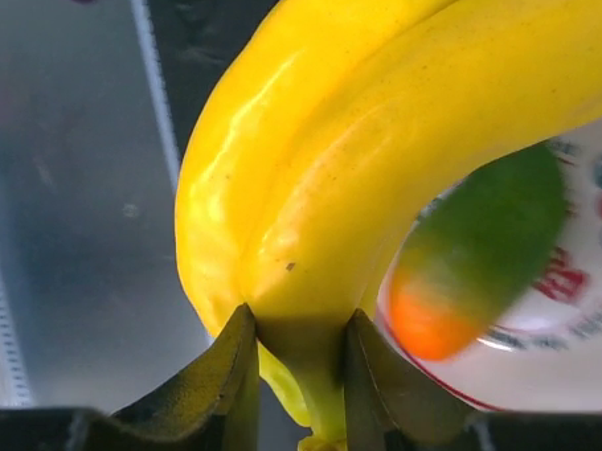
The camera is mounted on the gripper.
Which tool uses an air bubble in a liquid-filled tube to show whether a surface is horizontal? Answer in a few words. A spirit level
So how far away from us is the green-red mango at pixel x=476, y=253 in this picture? Around 24.4 cm.
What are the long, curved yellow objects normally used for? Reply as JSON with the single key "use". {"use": "eating"}
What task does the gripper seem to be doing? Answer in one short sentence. It seems to be picking up or moving bananas.
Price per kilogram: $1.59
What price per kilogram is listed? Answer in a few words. $1.59 per kilogram
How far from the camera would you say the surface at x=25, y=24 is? About 49.8 cm from the camera.
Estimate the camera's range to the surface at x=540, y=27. Looks like 11.1 cm.
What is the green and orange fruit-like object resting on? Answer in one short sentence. It is resting on a white dish with red markings.
